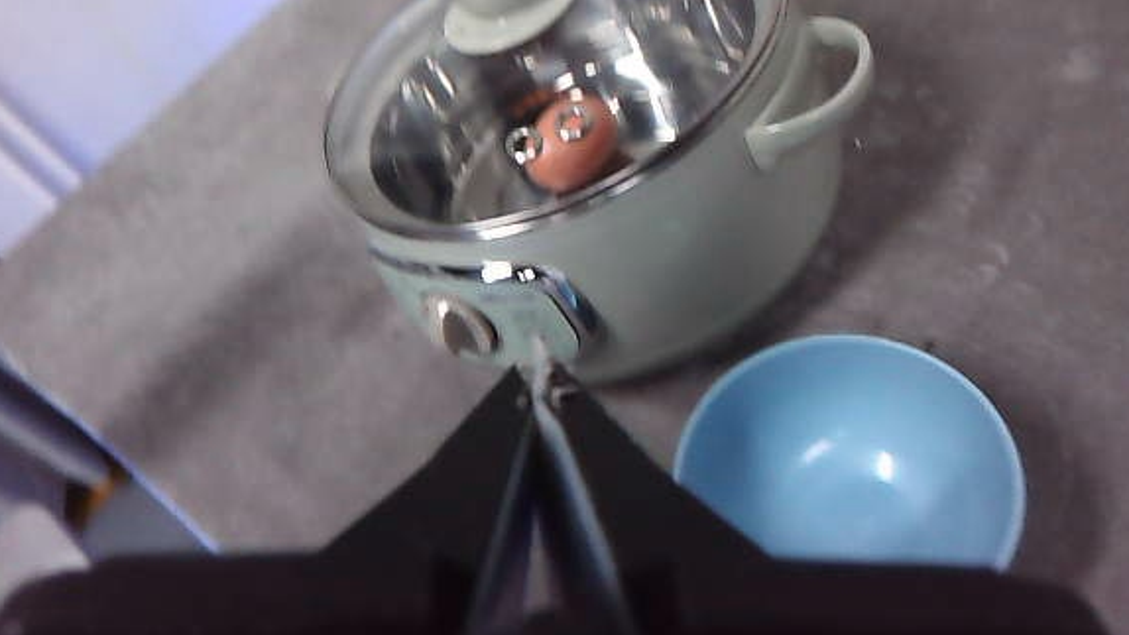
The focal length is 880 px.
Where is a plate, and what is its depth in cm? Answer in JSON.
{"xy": [852, 455], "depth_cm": 36.2}
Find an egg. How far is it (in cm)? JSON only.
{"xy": [567, 144], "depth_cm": 46.4}
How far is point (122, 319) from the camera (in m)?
0.669
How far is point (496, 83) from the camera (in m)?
0.507
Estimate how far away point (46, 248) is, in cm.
79.2
